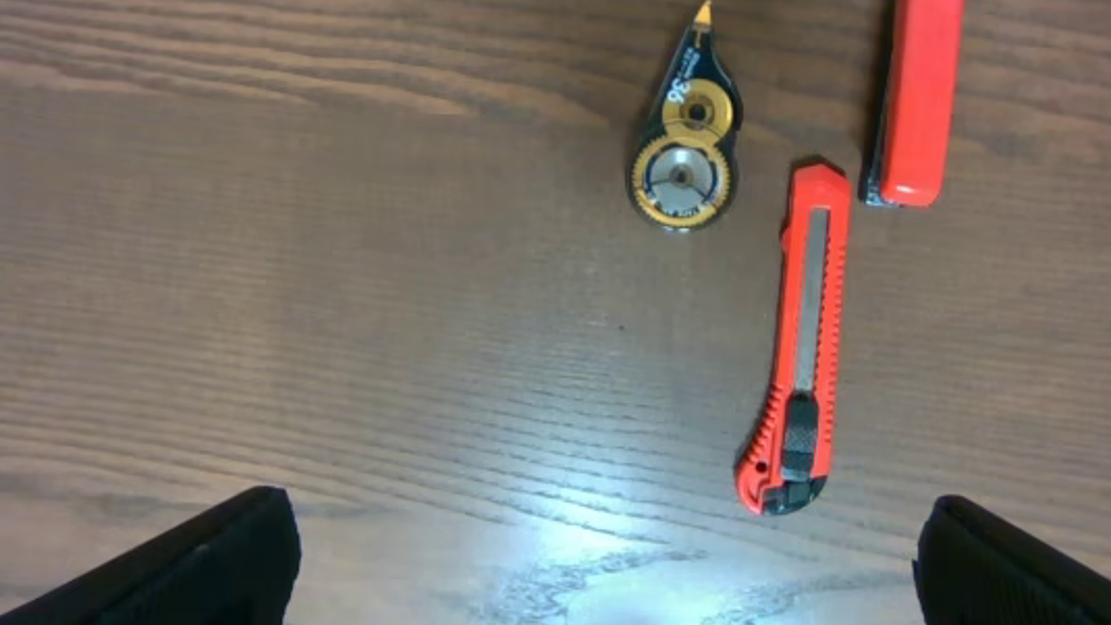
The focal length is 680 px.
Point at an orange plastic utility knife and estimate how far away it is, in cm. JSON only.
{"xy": [790, 451], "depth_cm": 28.1}
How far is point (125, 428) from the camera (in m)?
0.317
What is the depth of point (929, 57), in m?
0.250
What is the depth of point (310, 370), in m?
0.310
